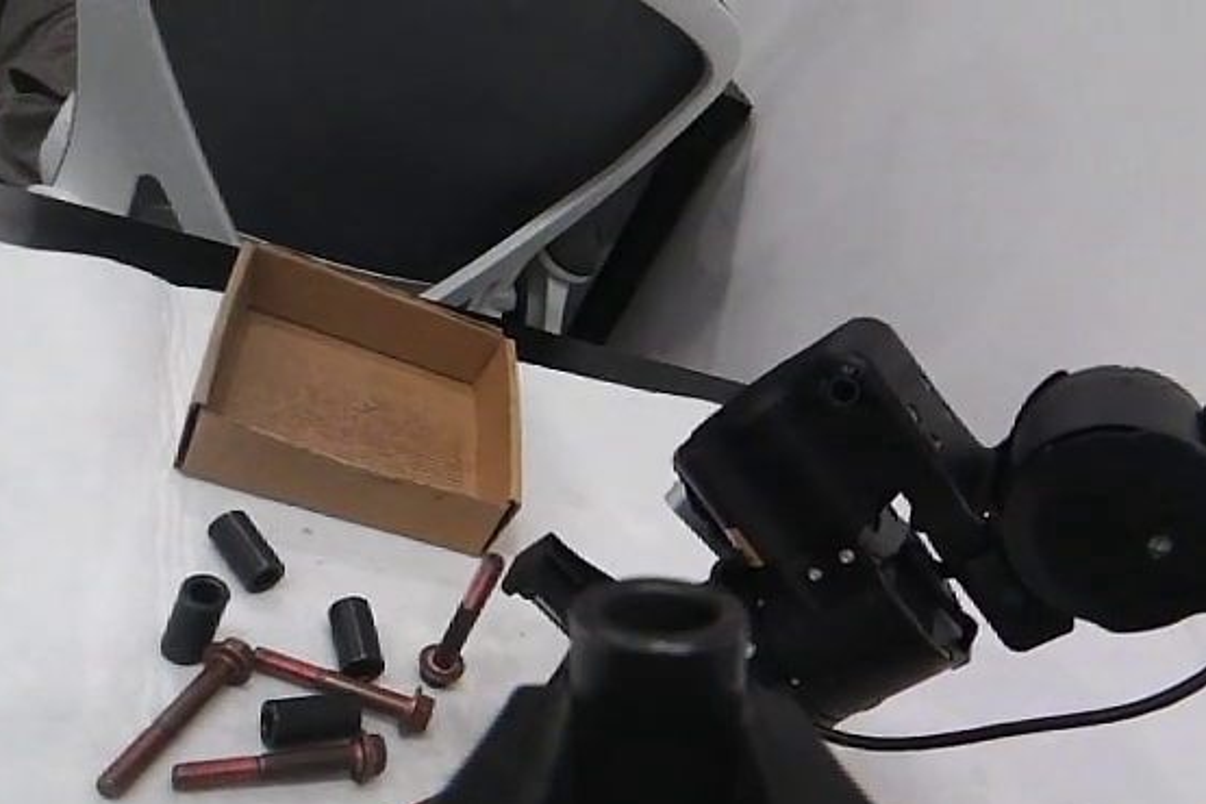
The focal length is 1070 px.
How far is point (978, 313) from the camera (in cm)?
110.9
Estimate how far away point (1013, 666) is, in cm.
70.8
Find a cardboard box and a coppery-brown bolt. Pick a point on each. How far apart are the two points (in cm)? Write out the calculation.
Cardboard box: at (350, 400), depth ≈ 57.7 cm
Coppery-brown bolt: at (361, 759), depth ≈ 40.3 cm
Gap across the image ≈ 15.5 cm
Depth gap = 57.7 − 40.3 = 17.4 cm
Distance = √(gap across the image² + depth gap²) = √(15.5² + 17.4²) = 23.3 cm
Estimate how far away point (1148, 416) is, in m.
0.306
